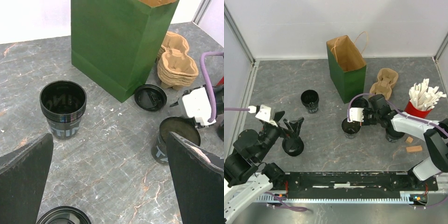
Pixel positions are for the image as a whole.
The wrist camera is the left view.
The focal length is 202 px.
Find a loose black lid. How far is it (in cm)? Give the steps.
Position in the image: (150, 97)
Edges: (134, 97), (167, 97)
Span in pixels = 167 - 134 = 33 px
Real span ~ 9.4 cm
Depth = focal length * real span / span in pixels = 202 * 9.4 / 33 = 57.5 cm
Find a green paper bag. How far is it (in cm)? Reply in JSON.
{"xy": [120, 42], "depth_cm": 43.9}
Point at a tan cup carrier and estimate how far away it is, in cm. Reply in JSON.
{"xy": [177, 63], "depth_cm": 61.9}
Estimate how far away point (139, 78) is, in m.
0.539
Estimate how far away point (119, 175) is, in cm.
43.6
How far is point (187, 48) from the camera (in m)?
0.636
